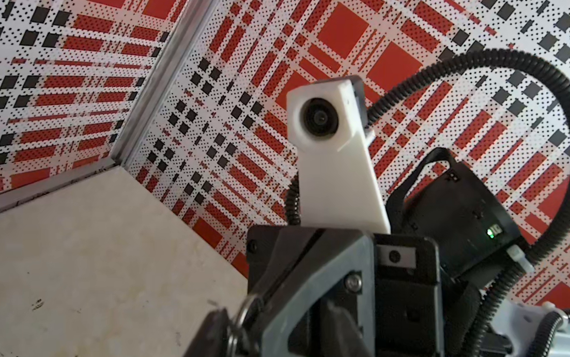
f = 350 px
greater camera distance (the surface at (228, 323), the surface at (36, 63)): The surface at (36, 63).
the surface at (140, 140) depth estimate: 77.8cm.
nearer the camera, the surface at (337, 17) or the surface at (149, 129): The surface at (337, 17).
the surface at (125, 33) depth estimate: 55.7cm.
